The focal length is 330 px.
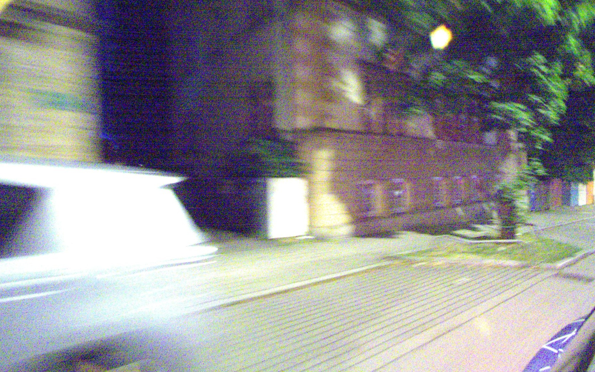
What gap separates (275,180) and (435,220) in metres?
6.49

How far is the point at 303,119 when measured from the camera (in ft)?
27.5

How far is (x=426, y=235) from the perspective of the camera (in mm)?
9078

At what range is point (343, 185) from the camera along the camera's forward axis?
856 cm

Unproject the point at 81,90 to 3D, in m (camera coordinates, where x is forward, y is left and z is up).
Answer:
(5.55, 3.71, 1.58)

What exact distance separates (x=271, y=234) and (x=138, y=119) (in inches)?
802

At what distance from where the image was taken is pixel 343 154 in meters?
8.55

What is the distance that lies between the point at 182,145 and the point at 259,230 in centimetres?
869

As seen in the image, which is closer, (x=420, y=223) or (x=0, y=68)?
(x=0, y=68)

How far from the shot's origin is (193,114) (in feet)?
46.8

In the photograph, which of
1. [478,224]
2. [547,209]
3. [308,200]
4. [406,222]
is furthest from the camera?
[547,209]

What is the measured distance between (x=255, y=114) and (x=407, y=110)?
5.09 meters

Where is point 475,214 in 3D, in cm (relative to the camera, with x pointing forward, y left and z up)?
(1341, -712, -112)

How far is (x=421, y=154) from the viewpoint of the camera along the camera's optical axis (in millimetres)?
10928

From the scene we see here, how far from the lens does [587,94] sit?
20236mm

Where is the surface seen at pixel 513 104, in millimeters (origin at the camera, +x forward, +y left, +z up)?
(7033, -4532, 1636)

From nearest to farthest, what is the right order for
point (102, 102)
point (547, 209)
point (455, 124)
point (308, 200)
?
point (308, 200)
point (455, 124)
point (547, 209)
point (102, 102)

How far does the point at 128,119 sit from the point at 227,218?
18.0 meters

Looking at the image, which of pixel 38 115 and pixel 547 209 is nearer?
pixel 38 115

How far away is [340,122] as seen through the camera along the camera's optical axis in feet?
27.8

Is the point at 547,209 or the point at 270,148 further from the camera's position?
the point at 547,209

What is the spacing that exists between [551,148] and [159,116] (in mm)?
25387

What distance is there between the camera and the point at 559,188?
21866 mm
